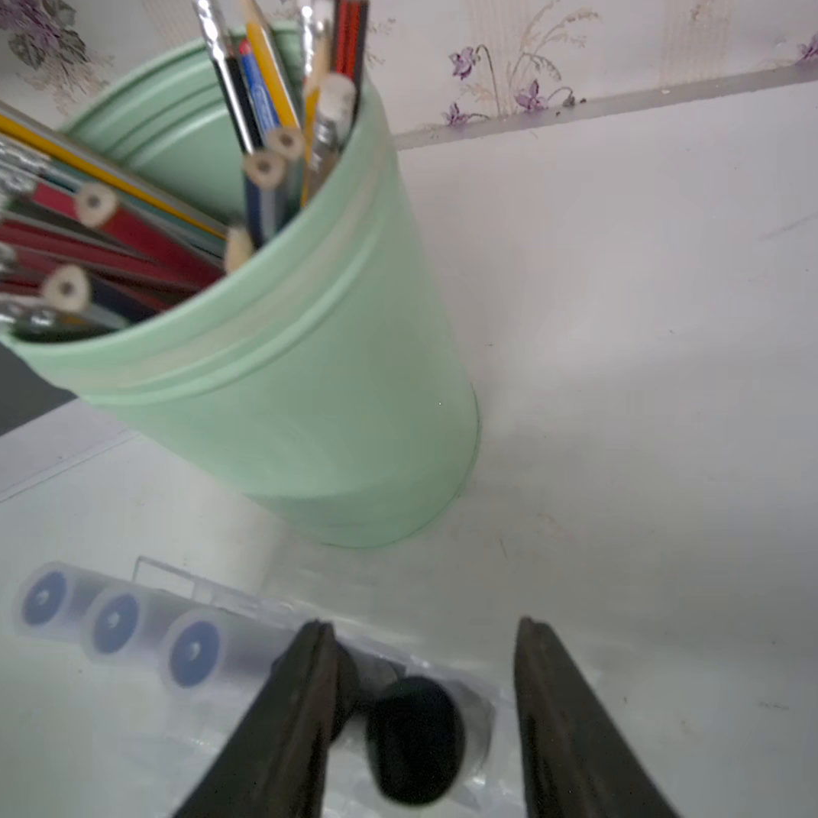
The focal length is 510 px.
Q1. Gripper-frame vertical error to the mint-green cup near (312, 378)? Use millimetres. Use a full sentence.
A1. The up/down move of the end effector in its own frame that lines it up with the mint-green cup near (312, 378) is 28 mm up.

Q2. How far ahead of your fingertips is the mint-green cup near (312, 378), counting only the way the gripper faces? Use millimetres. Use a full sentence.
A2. The forward offset of the mint-green cup near (312, 378) from the gripper's fingertips along the gripper's pointing direction is 46 mm.

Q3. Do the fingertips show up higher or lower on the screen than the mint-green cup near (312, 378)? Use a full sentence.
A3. In the image, the fingertips appear lower than the mint-green cup near (312, 378).

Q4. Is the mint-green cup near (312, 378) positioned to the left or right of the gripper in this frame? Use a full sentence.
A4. With the gripper as reference, the mint-green cup near (312, 378) sits to the left.

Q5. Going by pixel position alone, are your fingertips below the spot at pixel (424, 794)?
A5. No.

